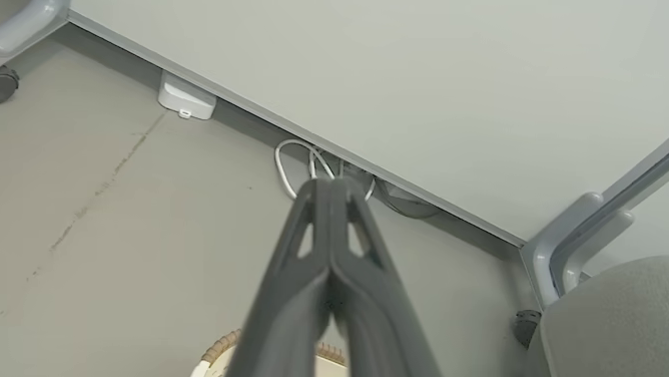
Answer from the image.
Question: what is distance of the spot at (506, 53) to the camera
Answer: 71.8 cm.

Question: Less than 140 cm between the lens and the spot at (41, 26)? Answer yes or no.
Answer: Yes.

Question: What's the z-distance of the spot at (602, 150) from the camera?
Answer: 81.0 cm.

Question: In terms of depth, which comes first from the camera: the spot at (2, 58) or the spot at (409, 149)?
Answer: The spot at (2, 58).

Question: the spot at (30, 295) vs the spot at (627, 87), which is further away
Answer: The spot at (627, 87).

